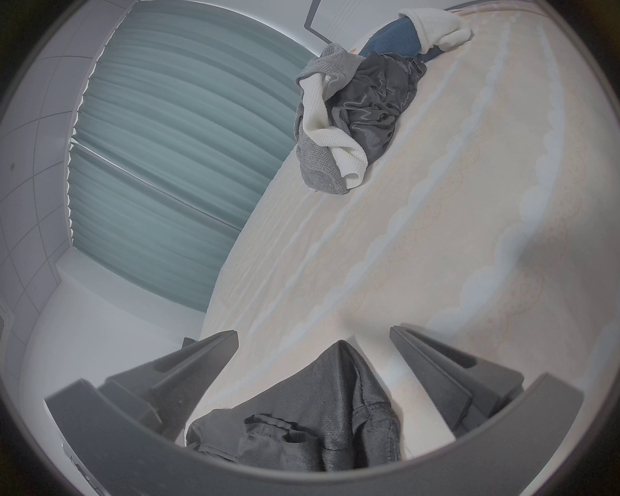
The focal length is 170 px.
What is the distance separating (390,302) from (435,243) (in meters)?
0.048

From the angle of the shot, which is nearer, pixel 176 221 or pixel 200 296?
pixel 176 221

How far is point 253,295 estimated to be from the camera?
334mm

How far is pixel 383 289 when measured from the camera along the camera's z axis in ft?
0.364

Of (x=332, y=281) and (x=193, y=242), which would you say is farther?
(x=193, y=242)

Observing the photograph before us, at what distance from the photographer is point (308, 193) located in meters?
0.324

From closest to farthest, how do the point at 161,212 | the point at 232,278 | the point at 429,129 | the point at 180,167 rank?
1. the point at 429,129
2. the point at 232,278
3. the point at 180,167
4. the point at 161,212

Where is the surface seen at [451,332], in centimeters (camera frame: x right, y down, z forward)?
(7.3, 4.3, 6.4)

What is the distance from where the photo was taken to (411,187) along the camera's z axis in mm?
124

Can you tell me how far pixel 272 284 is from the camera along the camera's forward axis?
0.274 m

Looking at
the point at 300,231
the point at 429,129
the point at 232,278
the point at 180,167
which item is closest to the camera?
the point at 429,129

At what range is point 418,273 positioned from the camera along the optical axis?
0.094 m

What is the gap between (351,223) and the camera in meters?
0.173

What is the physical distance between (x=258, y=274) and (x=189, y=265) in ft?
6.303

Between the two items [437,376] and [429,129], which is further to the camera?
[429,129]

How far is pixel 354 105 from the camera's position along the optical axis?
0.501 feet

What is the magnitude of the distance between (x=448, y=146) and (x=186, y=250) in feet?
7.063

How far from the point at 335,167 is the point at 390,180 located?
72 mm

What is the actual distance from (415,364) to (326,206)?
0.210m

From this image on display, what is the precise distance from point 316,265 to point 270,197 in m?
0.643

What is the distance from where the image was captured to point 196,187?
1.308 meters

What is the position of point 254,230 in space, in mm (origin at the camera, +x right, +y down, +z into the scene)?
(-237, -76, 697)

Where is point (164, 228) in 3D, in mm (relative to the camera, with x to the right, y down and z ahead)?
(-1542, -216, 1428)
